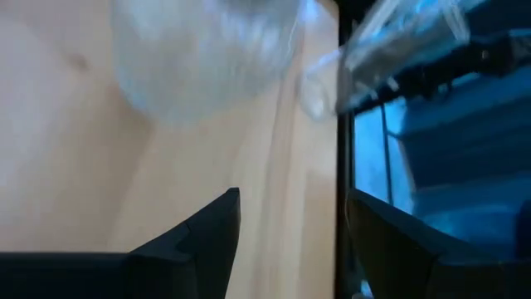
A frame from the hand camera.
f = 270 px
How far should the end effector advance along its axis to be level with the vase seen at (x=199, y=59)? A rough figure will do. Around 13 centimeters forward.
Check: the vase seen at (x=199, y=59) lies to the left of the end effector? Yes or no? yes
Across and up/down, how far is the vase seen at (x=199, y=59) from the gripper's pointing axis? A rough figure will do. Go 7 centimeters left and 5 centimeters up.
